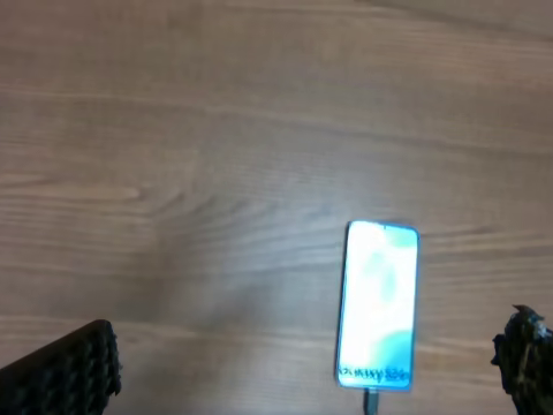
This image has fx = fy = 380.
Laterally, the phone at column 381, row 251 lies away from the gripper tips by eight centimetres right.
The forward offset of the phone from the gripper's fingertips along the gripper's axis is twenty-five centimetres.
